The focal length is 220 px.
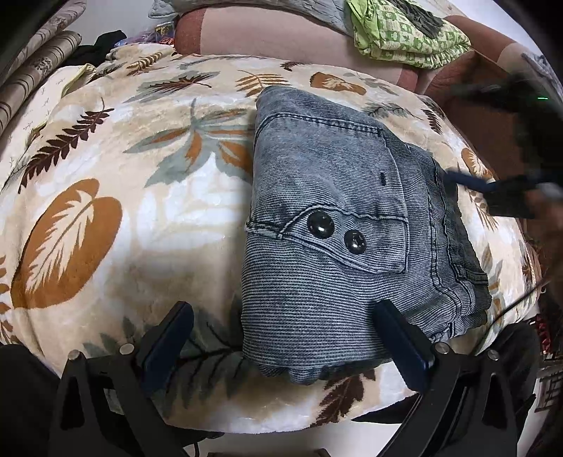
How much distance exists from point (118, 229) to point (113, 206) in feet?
0.081

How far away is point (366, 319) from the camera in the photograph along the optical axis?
93 millimetres

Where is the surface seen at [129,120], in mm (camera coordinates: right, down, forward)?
(-183, -147, 184)

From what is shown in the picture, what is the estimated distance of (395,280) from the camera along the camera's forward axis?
4.23 inches

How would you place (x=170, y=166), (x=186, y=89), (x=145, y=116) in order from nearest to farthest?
(x=170, y=166) → (x=145, y=116) → (x=186, y=89)

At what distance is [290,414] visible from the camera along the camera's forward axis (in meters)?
0.100

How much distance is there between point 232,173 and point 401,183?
128mm

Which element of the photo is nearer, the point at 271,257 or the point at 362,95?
the point at 271,257

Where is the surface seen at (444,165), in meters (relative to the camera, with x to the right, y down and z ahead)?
(0.239, -0.110, 0.233)

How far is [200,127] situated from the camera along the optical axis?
0.623 feet

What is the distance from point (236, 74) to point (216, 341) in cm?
39.0

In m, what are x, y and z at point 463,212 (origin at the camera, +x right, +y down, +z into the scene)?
(0.236, -0.038, 0.201)

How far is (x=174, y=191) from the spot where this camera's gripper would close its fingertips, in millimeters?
109

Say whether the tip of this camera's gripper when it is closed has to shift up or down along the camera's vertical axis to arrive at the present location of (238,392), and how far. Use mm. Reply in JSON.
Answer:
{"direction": "down", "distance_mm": 50}

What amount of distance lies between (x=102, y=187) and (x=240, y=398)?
0.191 m

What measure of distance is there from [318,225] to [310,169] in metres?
0.037

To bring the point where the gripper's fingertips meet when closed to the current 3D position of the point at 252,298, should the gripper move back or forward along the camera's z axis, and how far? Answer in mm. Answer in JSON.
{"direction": "back", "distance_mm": 40}

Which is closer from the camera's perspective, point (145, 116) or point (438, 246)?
point (438, 246)

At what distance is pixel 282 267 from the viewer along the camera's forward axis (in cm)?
9.2

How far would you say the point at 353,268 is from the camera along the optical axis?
0.101 meters

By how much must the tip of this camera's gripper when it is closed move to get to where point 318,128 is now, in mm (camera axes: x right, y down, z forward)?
(27, -115, 7)

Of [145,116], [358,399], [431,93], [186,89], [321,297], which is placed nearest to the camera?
[321,297]

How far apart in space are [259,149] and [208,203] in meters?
0.052

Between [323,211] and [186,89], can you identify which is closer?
[323,211]

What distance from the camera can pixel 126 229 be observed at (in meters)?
0.122

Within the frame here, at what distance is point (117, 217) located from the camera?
125 mm

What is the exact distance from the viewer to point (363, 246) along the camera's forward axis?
10.7cm
